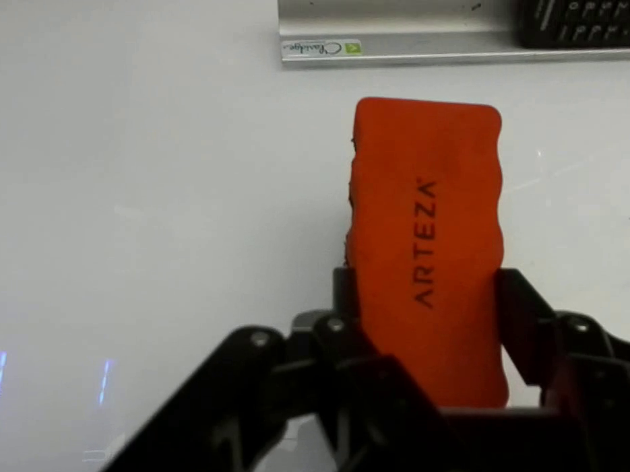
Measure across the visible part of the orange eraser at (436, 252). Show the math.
Actual size ≈ 5.2 cm
Endpoints: (346, 255), (502, 251)
Size in the image = √((502 - 346)² + (255 - 251)²) = 156 px
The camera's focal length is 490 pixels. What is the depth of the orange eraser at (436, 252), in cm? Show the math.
Depth = focal length × actual size / size in the image = 490 × 5.2 / 156 = 16.3 cm
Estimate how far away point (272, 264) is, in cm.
24.9
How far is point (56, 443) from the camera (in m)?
0.199
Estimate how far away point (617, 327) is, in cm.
24.0
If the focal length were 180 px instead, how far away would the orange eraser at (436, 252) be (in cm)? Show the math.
Depth = focal length × actual size / size in the image = 180 × 5.2 / 156 = 6.0 cm
